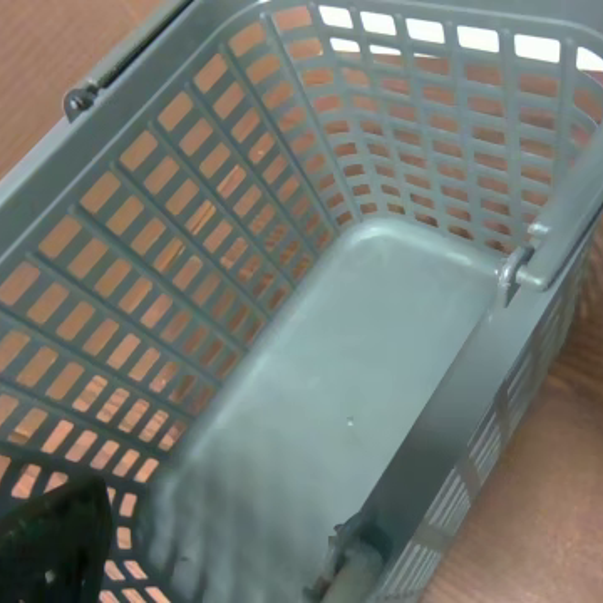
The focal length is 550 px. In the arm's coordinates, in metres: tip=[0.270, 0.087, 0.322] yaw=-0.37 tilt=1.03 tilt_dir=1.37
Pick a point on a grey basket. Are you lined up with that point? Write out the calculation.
Grey basket: at (235, 315)
Going straight down, the gripper lands at: (425, 544)
Error right in the image ≈ -0.189 m
Error up in the image ≈ 0.212 m
Image right, in the arm's axes = (cos(yaw), sin(yaw)) = (cos(-0.37), sin(-0.37)) = (0.932, -0.362)
Image up, in the arm's axes = (-sin(yaw), cos(yaw)) = (0.362, 0.932)
Move = error right × image right + error up × image up = -0.189 × (0.932, -0.362) + 0.212 × (0.362, 0.932) = (-0.099, 0.266) m
New position = tip + move = (0.270, 0.087) + (-0.099, 0.266) = (0.171, 0.353) m
Distance to move = √((-0.099)² + 0.266²) = 0.284 m
Lined up (within 0.02 m)? 0.284 ≥ 0.02, so no
